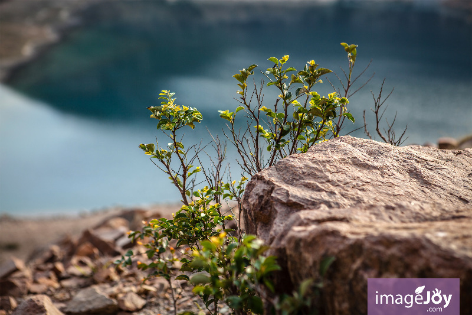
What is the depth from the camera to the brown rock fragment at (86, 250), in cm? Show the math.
Opposite edges: (76, 248), (99, 253)
Physical span across the view ~ 26.4 cm
Span in pixels = sqrt((99 - 76)**2 + (253 - 248)**2) = 24 px
Focal length ~ 350 px
Depth = focal length * physical span / span in pixels = 350 * 26.4 / 24 = 385.0 cm
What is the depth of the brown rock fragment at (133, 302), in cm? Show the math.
Opposite edges: (117, 301), (146, 301)
Physical span across the view ~ 22.3 cm
Span in pixels = 146 - 117 = 29 px
Depth = focal length * physical span / span in pixels = 350 * 22.3 / 29 = 269.1 cm
